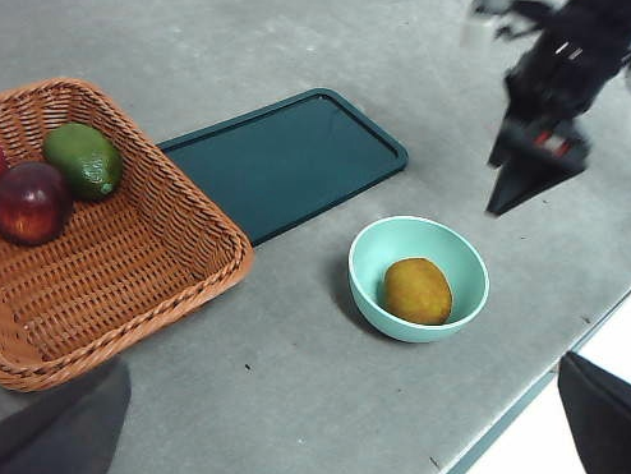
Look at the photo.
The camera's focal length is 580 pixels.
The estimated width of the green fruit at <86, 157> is 5cm.
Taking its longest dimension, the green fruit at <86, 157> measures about 7cm.
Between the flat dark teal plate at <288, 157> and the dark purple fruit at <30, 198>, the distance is 26cm.
